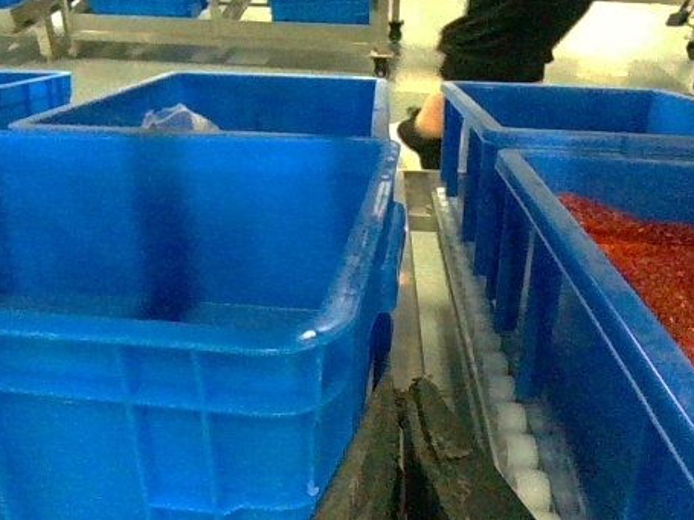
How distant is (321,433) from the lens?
225mm

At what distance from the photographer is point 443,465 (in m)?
0.082

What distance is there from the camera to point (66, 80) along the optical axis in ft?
3.232

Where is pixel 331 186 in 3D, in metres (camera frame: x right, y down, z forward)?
(-0.013, -0.062, 0.517)

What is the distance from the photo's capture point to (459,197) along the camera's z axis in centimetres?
83.8

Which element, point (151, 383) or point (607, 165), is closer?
point (151, 383)

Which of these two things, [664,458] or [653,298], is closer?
[664,458]

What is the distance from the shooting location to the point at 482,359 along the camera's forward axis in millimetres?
529

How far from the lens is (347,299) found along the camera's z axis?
0.751ft

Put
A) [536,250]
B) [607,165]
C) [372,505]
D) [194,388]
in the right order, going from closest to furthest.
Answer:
[372,505] < [194,388] < [536,250] < [607,165]

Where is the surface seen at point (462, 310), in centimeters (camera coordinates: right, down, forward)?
(11.6, 5.0, 61.5)

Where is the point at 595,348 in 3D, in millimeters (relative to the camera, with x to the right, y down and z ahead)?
(127, 45, 313)

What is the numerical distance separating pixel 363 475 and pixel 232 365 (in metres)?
0.137

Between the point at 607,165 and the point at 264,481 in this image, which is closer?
the point at 264,481

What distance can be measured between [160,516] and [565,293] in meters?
0.250

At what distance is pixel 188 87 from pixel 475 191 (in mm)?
519

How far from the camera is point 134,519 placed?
0.803 ft

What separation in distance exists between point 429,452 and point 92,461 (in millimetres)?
194

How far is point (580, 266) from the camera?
1.009 feet

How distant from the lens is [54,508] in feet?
0.817

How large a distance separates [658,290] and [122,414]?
1.200 ft

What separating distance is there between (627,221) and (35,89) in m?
0.835

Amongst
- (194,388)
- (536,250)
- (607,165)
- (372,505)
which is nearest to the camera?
(372,505)
